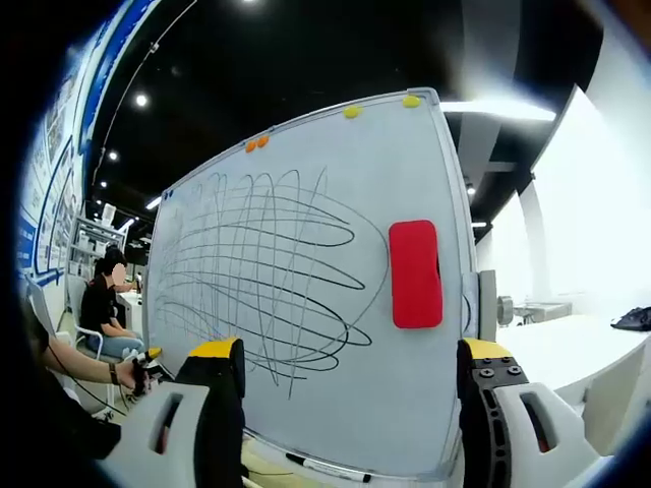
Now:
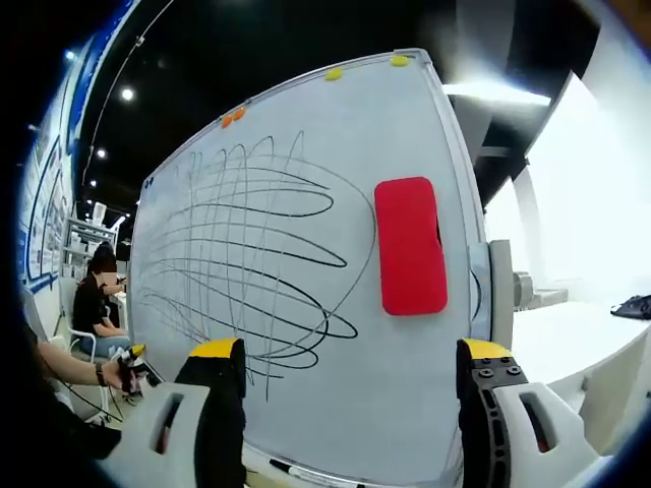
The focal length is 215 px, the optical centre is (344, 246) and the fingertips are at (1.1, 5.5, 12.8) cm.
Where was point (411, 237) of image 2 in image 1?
[416, 269]
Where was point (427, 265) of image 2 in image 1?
[428, 291]
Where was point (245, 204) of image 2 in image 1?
[274, 231]
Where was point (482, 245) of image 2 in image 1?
[473, 274]
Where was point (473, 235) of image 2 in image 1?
[466, 265]
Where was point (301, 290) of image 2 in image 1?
[326, 306]
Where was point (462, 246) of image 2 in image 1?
[457, 275]
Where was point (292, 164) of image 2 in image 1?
[317, 198]
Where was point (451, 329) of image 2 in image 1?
[446, 341]
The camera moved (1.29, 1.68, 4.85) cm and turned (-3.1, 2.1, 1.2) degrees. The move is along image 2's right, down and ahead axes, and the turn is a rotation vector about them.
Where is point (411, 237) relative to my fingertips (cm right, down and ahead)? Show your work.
Match in image 1: (416, 269)
Lens distortion: small
With the camera's turn undone = (416, 269) rotated by (3.1, -2.1, -1.2) degrees = (407, 256)
Shift in y = 256 - 237 = 19 px
Pixels from centre = 256 - 246 = 10 px
Depth = (focal length * move down - pixels from centre * move ahead) / shift = (215 * 1.68 - 10 * 4.85) / 19 = (361.2 - 48.5) / 19 = 312.7 / 19 = 16.5 cm
Right of the camera ≈ 5.3 cm
Down from the camera ≈ -0.7 cm
From the fingertips = (right, down, depth) - fingertips = (5.3, -0.7, 16.5) - (1.1, 5.5, 12.8) = (4.2, -6.2, 3.7) cm
Between the fingers? no
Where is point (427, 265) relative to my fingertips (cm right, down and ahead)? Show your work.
Match in image 1: (428, 291)
Lens distortion: too large to triangulate
Depth by eye ≈ 15.8 cm
Right of the camera ≈ 6.5 cm
Down from the camera ≈ 1.5 cm
From the fingertips = (right, down, depth) - fingertips = (6.5, 1.5, 15.8) - (1.1, 5.5, 12.8) = (5.4, -4.0, 3.0) cm
Between the fingers? no
